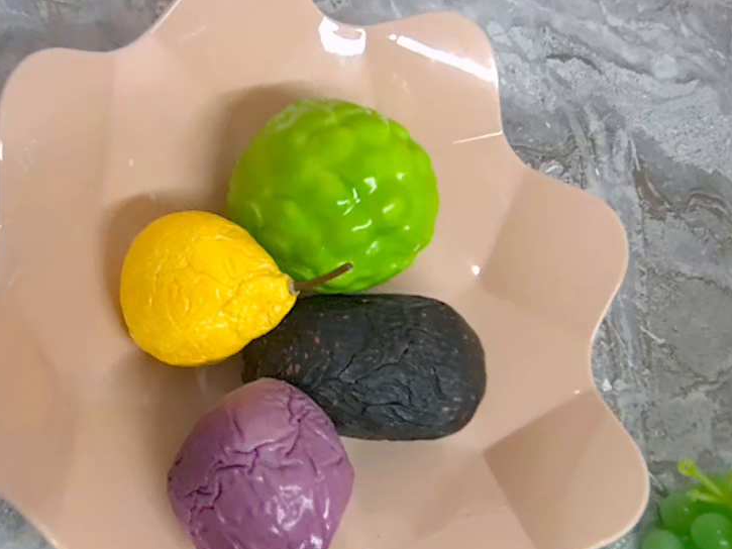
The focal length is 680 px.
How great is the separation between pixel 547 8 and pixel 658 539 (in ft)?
0.894

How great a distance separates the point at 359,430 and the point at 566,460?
83mm

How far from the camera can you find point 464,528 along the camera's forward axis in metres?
0.267

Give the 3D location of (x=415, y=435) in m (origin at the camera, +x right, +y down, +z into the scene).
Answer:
(0.015, 0.055, 0.253)

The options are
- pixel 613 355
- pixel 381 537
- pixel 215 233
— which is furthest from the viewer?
pixel 613 355

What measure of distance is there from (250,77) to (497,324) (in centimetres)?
14.1

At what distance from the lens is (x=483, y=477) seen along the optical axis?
282 millimetres

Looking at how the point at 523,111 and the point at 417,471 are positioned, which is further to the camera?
the point at 523,111

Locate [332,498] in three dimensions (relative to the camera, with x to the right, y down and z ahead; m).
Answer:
(-0.012, 0.064, 0.207)

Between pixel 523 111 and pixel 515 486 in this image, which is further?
pixel 523 111

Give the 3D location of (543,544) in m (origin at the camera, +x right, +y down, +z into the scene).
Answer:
(0.062, 0.093, 0.262)

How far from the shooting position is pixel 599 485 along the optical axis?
0.883 feet

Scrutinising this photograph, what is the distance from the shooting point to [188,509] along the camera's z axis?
7.77 inches

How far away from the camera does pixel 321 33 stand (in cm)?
27.7

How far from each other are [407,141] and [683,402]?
0.776 feet

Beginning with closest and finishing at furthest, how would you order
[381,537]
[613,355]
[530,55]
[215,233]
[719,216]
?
1. [215,233]
2. [381,537]
3. [613,355]
4. [530,55]
5. [719,216]

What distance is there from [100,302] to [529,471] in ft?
0.575

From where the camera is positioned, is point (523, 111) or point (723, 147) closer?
point (523, 111)

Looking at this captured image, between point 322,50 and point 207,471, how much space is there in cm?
16.5

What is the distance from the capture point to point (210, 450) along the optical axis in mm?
194

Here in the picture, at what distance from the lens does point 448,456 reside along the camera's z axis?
0.936 feet

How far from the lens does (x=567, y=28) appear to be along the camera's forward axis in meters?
0.431

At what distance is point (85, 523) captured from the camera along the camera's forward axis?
18.8 centimetres
